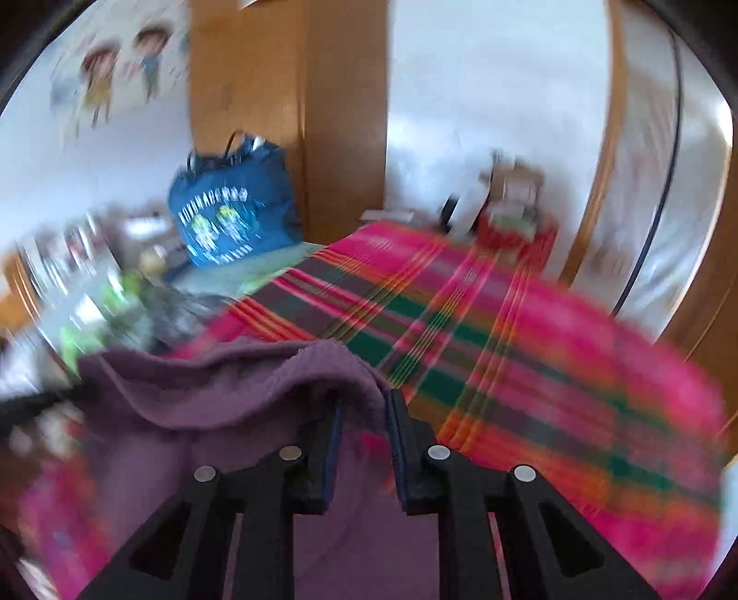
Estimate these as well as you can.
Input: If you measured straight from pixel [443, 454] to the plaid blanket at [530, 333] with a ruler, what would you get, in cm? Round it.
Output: 26
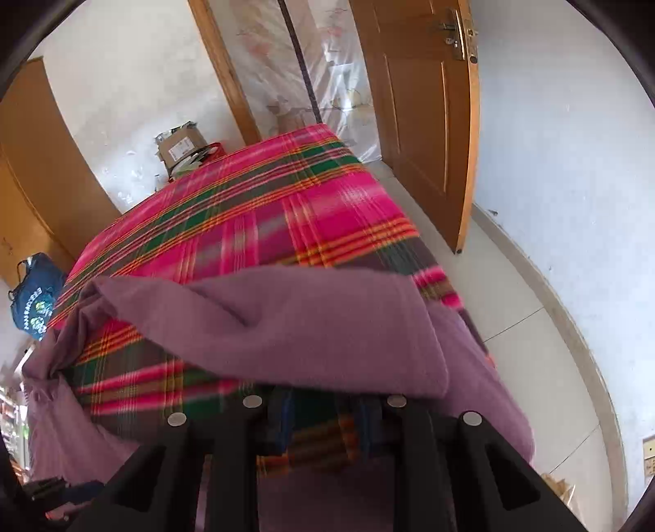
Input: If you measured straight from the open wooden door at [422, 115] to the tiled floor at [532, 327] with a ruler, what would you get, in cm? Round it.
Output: 95
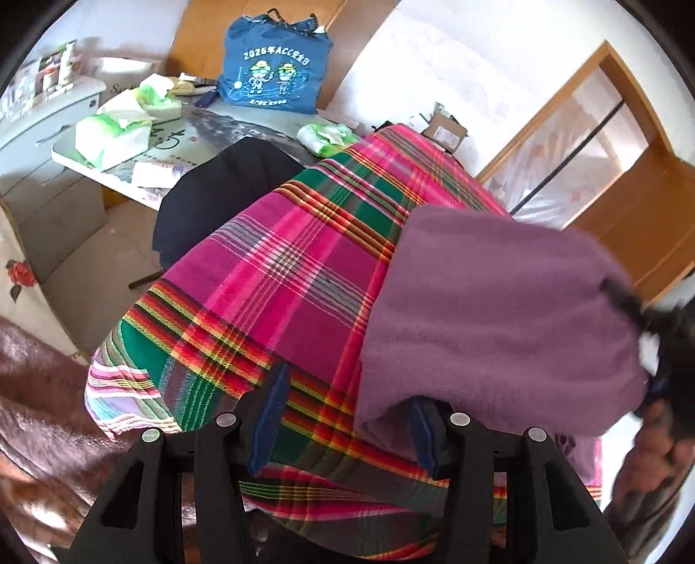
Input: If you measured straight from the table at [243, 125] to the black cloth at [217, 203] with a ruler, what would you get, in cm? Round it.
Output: 31
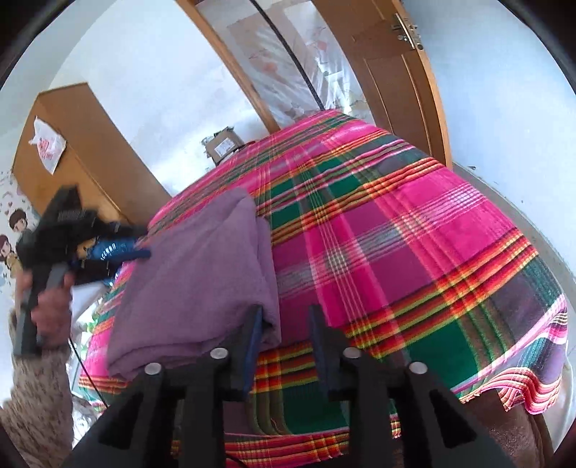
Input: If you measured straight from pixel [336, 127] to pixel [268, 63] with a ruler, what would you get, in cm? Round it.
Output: 144
